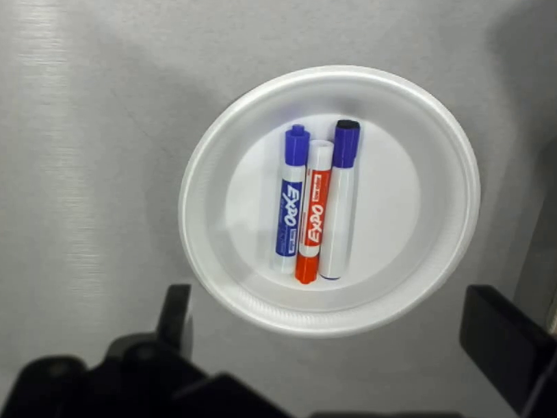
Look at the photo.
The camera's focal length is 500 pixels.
estimated width of the white plate @ (389, 209) (cm) ... 22.3
